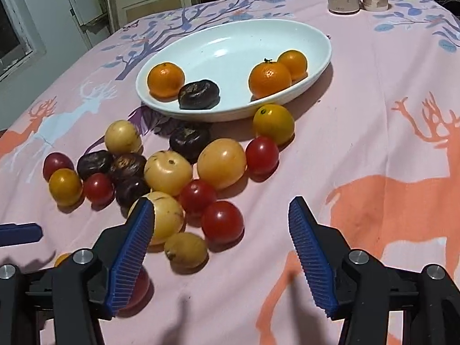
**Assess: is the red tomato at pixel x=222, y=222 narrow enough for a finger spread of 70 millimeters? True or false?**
true

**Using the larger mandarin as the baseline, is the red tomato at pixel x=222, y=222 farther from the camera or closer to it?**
closer

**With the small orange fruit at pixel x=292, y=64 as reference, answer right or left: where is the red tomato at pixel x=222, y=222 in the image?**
left

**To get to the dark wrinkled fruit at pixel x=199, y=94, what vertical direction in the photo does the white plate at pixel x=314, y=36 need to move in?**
down

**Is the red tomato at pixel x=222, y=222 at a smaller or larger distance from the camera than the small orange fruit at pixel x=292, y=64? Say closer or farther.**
closer

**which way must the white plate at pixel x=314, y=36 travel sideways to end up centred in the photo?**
left

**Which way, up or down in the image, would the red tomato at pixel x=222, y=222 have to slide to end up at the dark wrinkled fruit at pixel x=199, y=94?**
up

